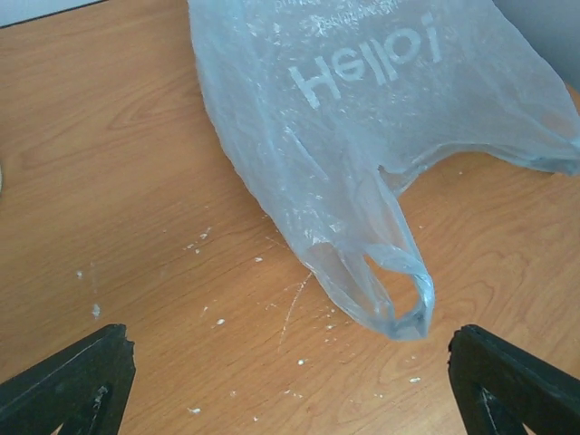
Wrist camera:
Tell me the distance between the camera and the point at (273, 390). 302 mm.
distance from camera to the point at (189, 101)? 417 mm.
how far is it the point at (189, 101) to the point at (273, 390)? 324 mm.
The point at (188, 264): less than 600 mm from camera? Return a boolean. True
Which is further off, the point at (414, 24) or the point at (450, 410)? The point at (414, 24).
